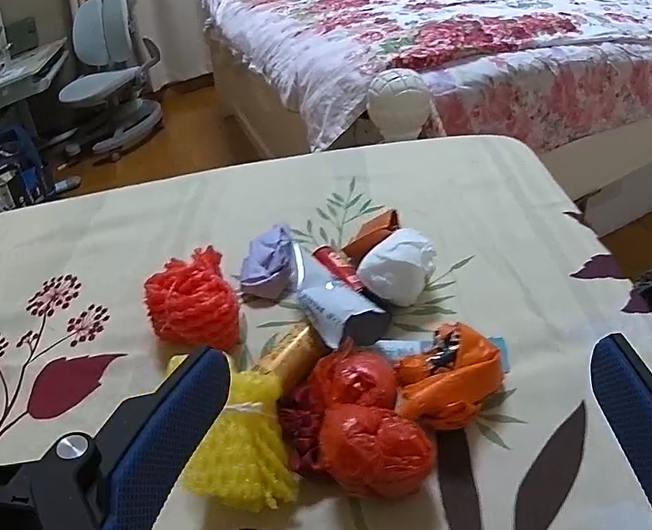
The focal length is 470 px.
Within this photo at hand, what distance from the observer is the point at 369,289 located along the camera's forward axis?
27.7 cm

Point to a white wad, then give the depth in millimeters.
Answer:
[399,265], 270 millimeters

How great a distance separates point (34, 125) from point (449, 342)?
2.922 meters

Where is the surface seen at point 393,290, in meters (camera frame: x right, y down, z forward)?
(0.039, 0.015, 0.273)

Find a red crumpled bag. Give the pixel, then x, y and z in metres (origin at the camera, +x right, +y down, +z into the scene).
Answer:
(376, 450), at (0.018, 0.075, 0.180)

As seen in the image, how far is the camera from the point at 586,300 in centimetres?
27.6

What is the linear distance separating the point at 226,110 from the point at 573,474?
243.1 cm

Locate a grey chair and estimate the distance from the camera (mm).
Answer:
(106, 76), 2119 mm

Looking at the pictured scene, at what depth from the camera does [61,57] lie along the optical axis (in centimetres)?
212.0

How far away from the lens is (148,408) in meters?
0.091

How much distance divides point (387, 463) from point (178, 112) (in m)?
2.657

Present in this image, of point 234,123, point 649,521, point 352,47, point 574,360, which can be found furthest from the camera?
point 234,123

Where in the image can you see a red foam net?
[191,300]

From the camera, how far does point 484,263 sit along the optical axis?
31.7 centimetres

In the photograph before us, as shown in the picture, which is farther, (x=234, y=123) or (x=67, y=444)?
(x=234, y=123)

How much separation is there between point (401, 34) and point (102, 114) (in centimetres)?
219.7

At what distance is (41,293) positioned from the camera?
0.367 m

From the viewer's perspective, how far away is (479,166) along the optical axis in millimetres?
419

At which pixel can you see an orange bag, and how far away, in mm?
[451,380], 209 mm

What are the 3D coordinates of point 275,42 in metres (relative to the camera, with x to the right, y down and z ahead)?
(-0.129, -0.497, 0.988)

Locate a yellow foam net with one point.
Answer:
(241, 457)

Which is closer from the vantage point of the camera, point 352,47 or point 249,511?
point 249,511

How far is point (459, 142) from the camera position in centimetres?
45.9
